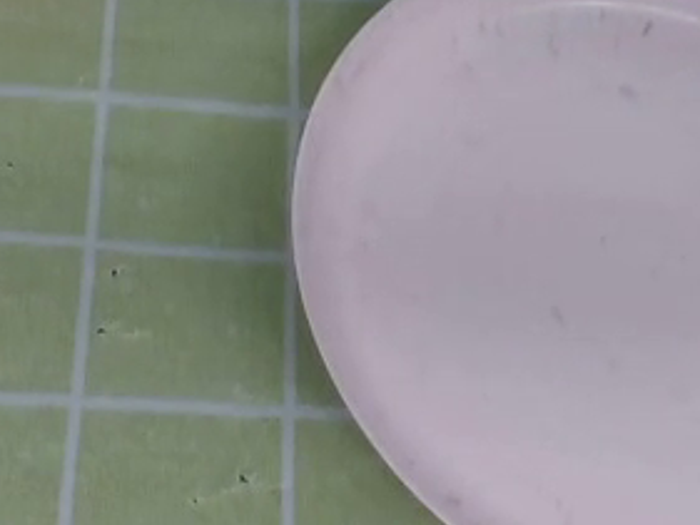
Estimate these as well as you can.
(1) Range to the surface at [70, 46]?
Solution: The surface at [70, 46] sits about 39.4 cm away.
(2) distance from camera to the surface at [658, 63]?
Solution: Somewhere near 41.9 cm.
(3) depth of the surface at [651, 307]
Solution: I'd say 38.3 cm.
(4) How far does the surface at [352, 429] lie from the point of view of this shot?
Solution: The surface at [352, 429] sits about 35.6 cm away.
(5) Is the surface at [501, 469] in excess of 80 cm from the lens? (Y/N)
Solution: N
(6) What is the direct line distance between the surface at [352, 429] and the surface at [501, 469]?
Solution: Looks like 3.6 cm.
